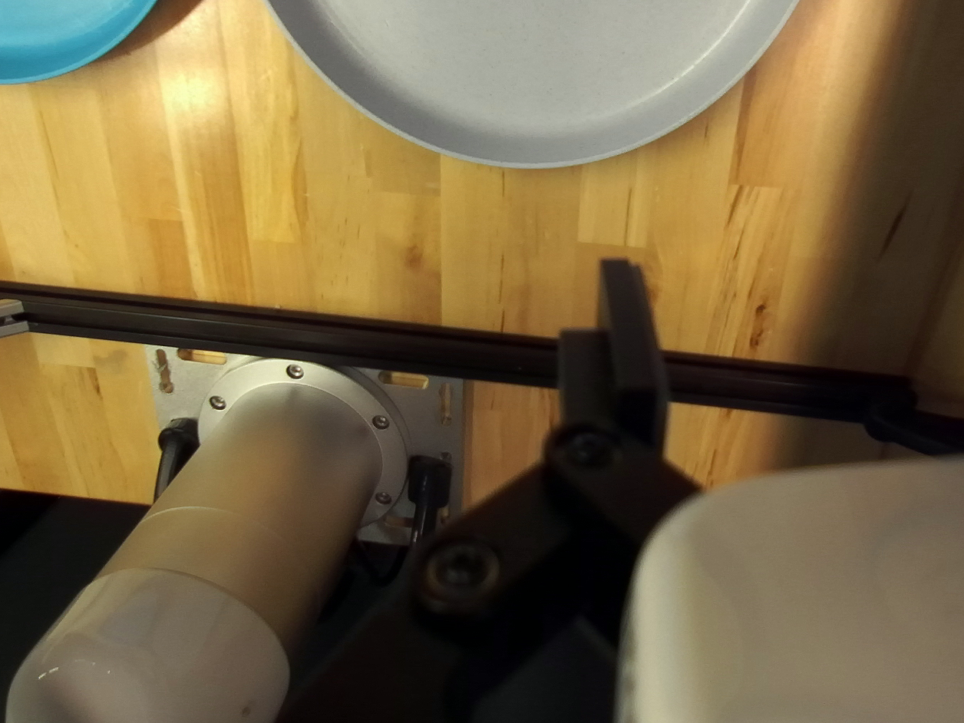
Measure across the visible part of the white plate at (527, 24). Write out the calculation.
Real size ≈ 21.3 cm
Edge pixels: (287, 30), (777, 30)
Apparent size = 777 - 287 = 490 px
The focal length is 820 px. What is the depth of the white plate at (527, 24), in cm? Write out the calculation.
Distance = focal length · real size / apparent size = 820 · 21.3 / 490 = 35.6 cm
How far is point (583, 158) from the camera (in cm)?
37.2
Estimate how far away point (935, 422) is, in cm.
41.2
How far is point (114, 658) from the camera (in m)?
0.306
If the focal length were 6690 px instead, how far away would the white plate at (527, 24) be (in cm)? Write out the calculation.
Distance = focal length · real size / apparent size = 6690 · 21.3 / 490 = 290.8 cm
